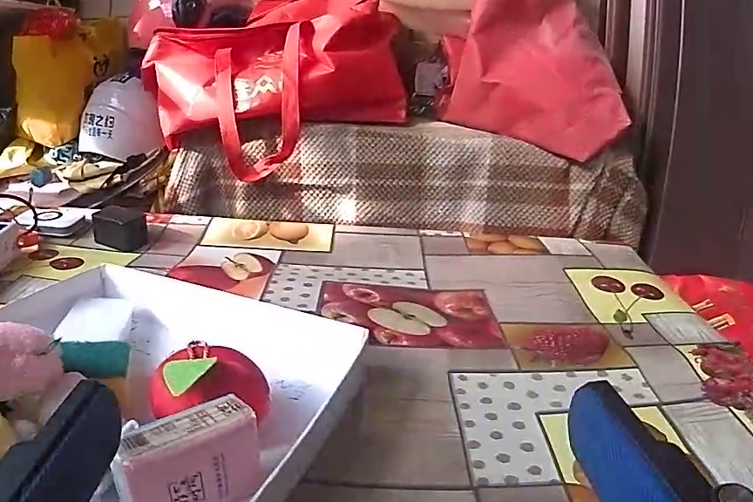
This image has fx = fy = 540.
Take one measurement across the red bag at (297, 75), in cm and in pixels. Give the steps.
Physical size ≈ 37.7 cm
Opposite edges: (160, 122), (390, 44)
Size in the image = √((390 - 160)² + (122 - 44)²) = 243 px
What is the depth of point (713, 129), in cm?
68.5
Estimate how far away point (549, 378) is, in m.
0.376
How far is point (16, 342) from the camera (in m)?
0.251
